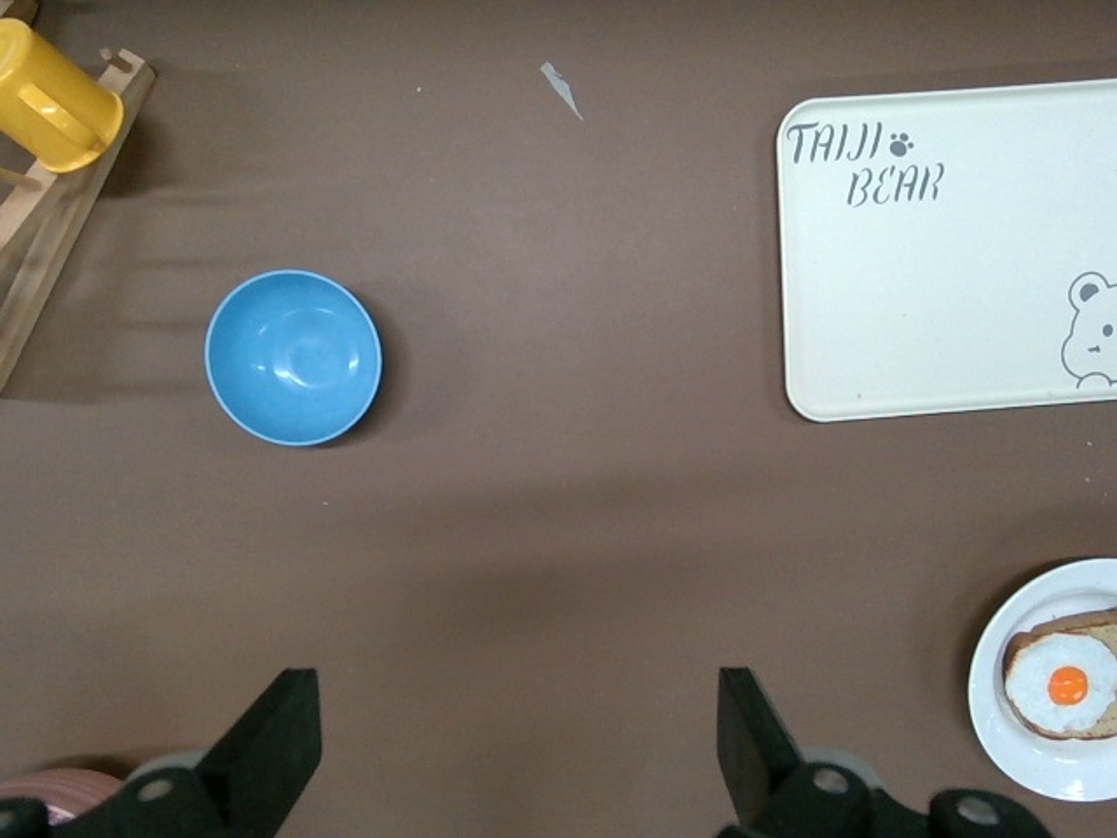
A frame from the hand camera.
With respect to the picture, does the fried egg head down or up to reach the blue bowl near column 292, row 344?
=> Up
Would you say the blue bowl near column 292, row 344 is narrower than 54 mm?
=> Nope
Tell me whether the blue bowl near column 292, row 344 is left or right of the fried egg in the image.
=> Left
